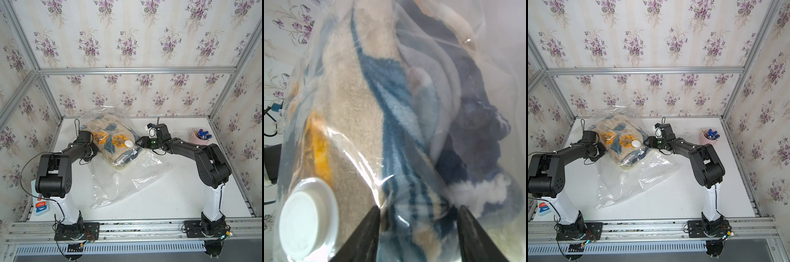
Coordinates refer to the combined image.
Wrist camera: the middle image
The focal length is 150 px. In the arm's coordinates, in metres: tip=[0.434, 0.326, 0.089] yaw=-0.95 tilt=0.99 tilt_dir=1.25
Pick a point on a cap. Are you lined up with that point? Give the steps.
Cap: pixel (307, 215)
Going straight down, the gripper lands at: (416, 214)
Error right in the picture ≈ -0.047 m
Error up in the picture ≈ -0.001 m
Picture right, in the arm's axes = (cos(yaw), sin(yaw)) = (cos(-0.95), sin(-0.95)) = (0.582, -0.813)
Picture up, in the arm's axes = (-sin(yaw), cos(yaw)) = (0.813, 0.582)
Move = error right × picture right + error up × picture up = -0.047 × (0.582, -0.813) + (-0.001) × (0.813, 0.582) = (-0.028, 0.038) m
New position = tip + move = (0.434, 0.326) + (-0.028, 0.038) = (0.406, 0.364) m
Length of the move = √((-0.028)² + 0.038²) = 0.047 m
Lined up (within 0.02 m)? 0.047 ≥ 0.02, so no
